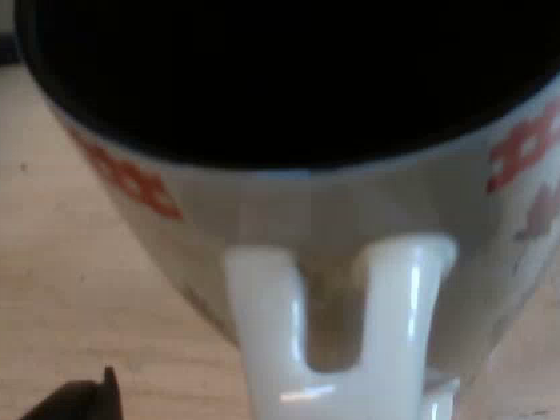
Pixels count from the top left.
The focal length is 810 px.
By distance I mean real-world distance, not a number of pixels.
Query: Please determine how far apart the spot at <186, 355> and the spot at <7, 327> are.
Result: Around 4.9cm.
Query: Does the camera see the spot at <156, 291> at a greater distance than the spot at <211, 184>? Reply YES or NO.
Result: YES.
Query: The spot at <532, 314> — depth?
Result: Around 18.5cm.
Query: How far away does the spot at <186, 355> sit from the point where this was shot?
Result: Around 19.7cm.
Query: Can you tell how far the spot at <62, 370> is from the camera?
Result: Around 20.1cm.
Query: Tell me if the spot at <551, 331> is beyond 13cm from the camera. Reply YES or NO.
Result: YES.
